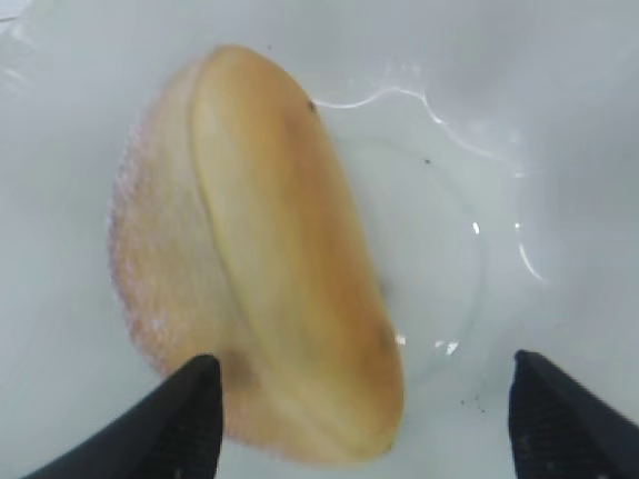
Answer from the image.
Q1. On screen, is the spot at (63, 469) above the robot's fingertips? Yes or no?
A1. No

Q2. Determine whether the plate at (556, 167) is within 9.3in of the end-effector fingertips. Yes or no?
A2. Yes

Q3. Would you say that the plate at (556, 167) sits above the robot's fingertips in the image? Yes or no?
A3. Yes

